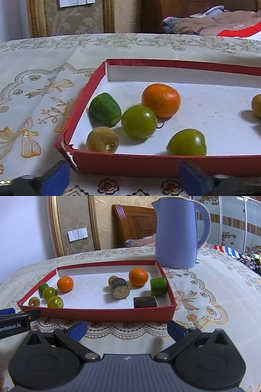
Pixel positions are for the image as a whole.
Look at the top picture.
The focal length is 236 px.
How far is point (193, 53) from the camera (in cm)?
47.4
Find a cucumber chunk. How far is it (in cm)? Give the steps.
Pixel: (104, 109)
Edge pixels: (93, 98), (117, 122)
Apparent size = sqrt((117 - 93)**2 + (122 - 98)**2) = 34 px
Real size ~ 3.7 cm
Distance from the camera = focal length * real size / apparent size = 236 * 3.7 / 34 = 25.7 cm
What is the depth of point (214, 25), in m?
1.102
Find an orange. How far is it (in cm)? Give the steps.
Pixel: (161, 100)
Edge pixels: (147, 86), (176, 112)
Apparent size = sqrt((176 - 147)**2 + (112 - 86)**2) = 39 px
Real size ~ 4.3 cm
Distance from the camera = focal length * real size / apparent size = 236 * 4.3 / 39 = 26.0 cm
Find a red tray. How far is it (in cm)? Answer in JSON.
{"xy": [222, 166], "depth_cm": 17.5}
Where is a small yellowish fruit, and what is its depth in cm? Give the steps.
Pixel: (102, 139)
Edge pixels: (86, 138), (118, 141)
Apparent size = sqrt((118 - 86)**2 + (141 - 138)**2) = 32 px
Real size ~ 2.9 cm
Distance from the camera = focal length * real size / apparent size = 236 * 2.9 / 32 = 21.4 cm
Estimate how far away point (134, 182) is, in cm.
19.1
